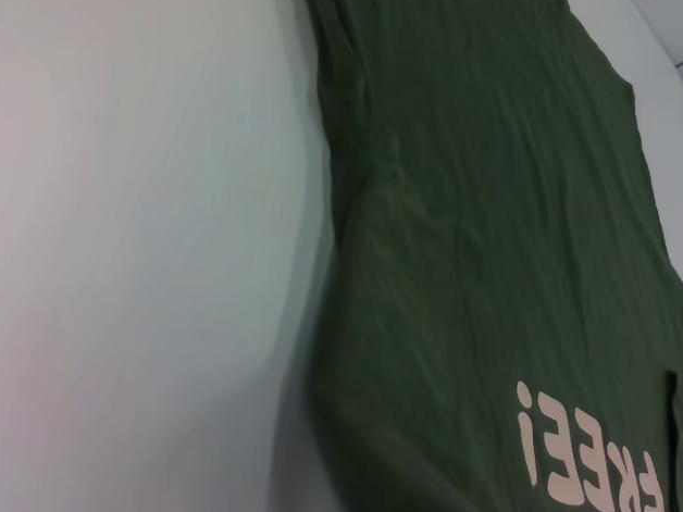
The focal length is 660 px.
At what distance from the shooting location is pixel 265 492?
0.620 ft

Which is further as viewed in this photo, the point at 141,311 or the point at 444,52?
the point at 444,52

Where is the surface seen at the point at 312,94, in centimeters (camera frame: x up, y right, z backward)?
(6.9, -1.2, -28.1)

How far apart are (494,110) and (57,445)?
351mm

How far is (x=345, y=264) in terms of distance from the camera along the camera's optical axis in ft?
0.796

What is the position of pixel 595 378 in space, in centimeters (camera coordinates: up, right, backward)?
(-7.4, 15.2, -40.0)

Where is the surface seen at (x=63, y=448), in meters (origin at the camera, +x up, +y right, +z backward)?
(-0.044, -0.063, -0.151)

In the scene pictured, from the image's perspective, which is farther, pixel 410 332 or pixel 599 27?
pixel 599 27

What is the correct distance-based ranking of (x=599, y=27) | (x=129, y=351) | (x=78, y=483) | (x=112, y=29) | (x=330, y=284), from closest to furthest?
1. (x=78, y=483)
2. (x=129, y=351)
3. (x=112, y=29)
4. (x=330, y=284)
5. (x=599, y=27)

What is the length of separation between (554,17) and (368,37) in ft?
1.147

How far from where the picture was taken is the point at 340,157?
0.898 feet

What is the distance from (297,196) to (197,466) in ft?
0.358

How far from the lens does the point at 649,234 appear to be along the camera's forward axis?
60.6cm

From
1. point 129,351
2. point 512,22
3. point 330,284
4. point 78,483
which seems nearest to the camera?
point 78,483

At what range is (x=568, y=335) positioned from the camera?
391 millimetres

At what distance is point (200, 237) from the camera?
204mm

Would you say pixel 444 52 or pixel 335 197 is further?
pixel 444 52

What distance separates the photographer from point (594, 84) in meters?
0.645

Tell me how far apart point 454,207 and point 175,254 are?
178 mm

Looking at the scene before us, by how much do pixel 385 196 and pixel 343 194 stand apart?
1.7 cm

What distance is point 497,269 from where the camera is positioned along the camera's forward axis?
35.0 centimetres

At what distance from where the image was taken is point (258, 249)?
222 millimetres

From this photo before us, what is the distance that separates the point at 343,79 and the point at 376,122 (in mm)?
24
